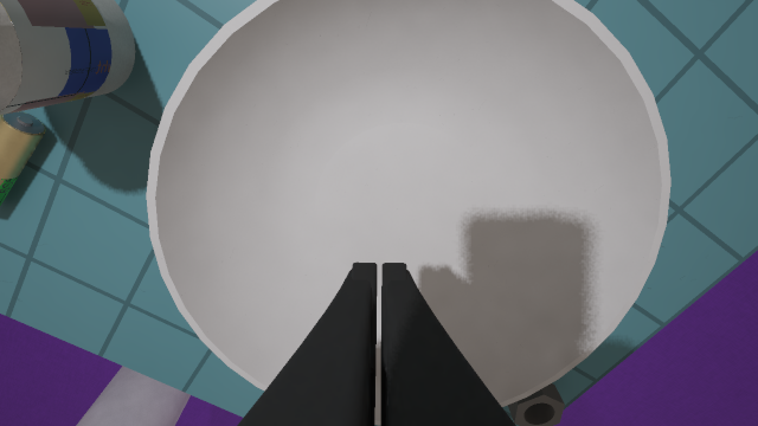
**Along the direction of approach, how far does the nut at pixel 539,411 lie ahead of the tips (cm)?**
8.6 cm.

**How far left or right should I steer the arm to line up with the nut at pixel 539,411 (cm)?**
Right by 9.2 cm.

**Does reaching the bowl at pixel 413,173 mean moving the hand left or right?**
Right.

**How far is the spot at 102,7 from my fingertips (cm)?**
14.0 cm.

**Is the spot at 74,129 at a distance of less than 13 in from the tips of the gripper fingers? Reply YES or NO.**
YES.

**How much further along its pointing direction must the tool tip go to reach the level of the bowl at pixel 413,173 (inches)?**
3.4 in.

